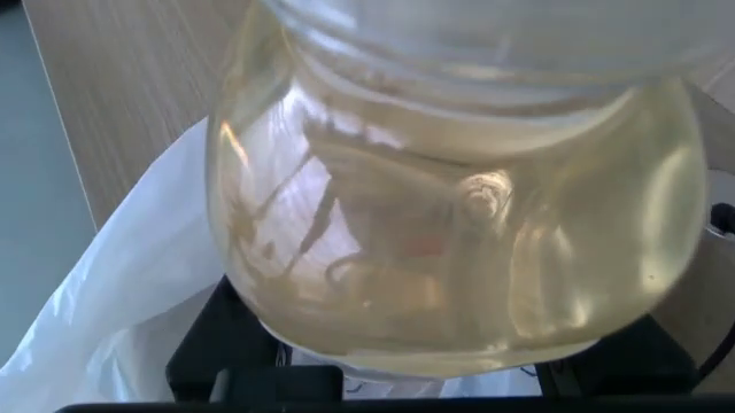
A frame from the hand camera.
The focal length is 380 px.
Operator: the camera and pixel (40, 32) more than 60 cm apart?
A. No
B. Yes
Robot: A
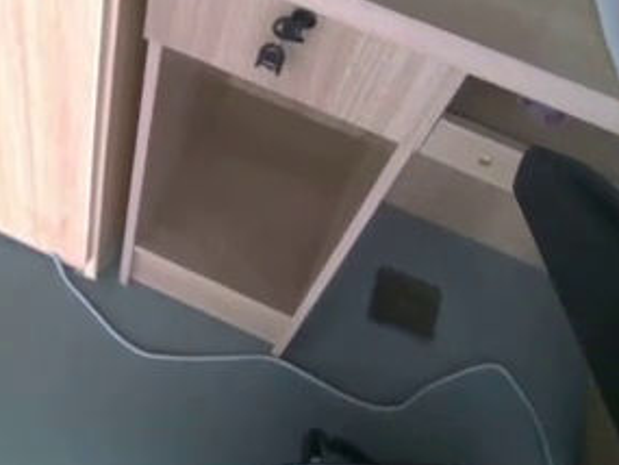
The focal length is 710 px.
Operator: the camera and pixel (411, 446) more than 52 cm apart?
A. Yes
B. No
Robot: A
